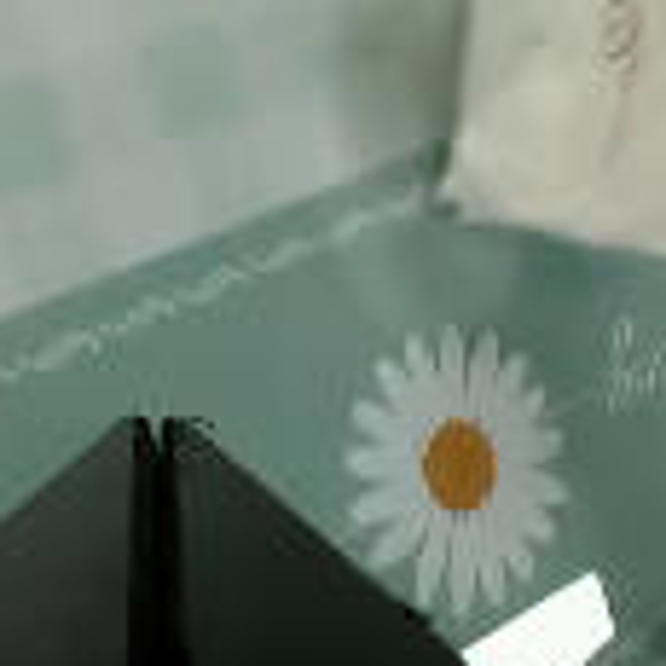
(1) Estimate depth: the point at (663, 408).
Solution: 0.658 m.
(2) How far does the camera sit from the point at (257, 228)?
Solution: Maybe 0.528 m.
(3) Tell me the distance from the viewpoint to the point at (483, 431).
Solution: Looks like 0.589 m.
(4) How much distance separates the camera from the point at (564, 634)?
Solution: It's 0.611 m away.
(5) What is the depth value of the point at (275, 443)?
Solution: It's roughly 0.525 m from the lens.
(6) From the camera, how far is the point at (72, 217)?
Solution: Looks like 0.479 m.
